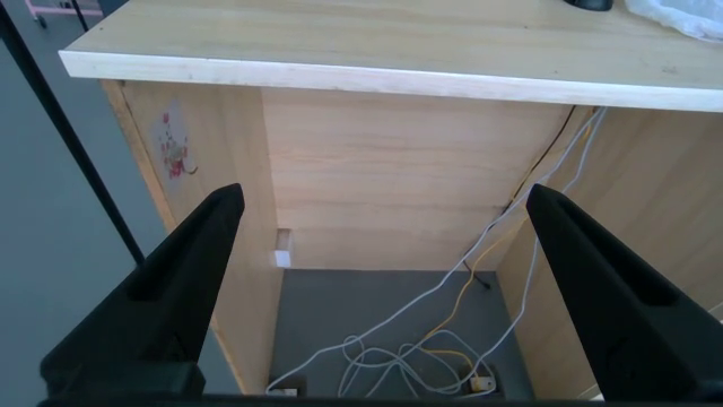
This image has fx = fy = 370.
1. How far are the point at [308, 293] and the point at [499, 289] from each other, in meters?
Roughly 0.652 meters
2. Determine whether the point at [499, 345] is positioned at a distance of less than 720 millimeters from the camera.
No
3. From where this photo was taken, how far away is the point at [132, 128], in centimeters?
Roughly 29.7 centimeters
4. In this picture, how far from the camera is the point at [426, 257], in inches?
Roughly 50.4 inches
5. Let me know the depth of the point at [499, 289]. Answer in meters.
Roughly 1.302 meters
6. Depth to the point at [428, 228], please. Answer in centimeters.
Roughly 117.8 centimeters
